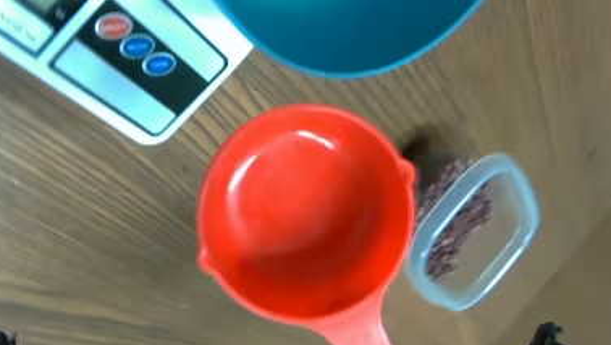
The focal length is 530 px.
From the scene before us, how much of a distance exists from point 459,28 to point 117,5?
0.27m

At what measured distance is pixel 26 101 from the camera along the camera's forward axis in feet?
0.77

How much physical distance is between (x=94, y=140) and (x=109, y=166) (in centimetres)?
1.8

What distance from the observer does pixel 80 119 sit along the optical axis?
254mm

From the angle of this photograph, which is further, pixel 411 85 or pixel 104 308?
pixel 411 85

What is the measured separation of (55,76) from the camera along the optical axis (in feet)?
0.73

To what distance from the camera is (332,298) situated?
0.17 metres

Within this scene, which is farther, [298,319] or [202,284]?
[202,284]

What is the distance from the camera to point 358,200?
17.2 centimetres

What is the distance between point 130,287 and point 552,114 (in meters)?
0.46

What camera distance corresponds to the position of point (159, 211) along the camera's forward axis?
31.3 cm

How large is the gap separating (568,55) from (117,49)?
45.8 cm

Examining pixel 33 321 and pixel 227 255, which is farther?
pixel 33 321

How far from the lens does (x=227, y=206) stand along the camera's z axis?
15.9 centimetres

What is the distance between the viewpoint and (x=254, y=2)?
0.21 metres

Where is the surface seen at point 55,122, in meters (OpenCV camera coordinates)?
(-0.121, -0.024, 0.248)

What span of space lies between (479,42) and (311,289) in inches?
12.75

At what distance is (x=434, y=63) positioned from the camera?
40.5 cm

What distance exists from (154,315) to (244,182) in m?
0.23

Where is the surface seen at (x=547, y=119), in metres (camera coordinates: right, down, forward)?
(0.254, -0.056, 0.569)

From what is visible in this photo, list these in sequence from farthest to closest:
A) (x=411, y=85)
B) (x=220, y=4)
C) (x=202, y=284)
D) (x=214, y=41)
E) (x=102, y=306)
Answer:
(x=411, y=85), (x=202, y=284), (x=102, y=306), (x=214, y=41), (x=220, y=4)

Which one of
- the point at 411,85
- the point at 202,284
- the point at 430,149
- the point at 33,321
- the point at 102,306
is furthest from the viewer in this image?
the point at 430,149

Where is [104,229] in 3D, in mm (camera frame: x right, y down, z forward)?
(-116, 33, 295)
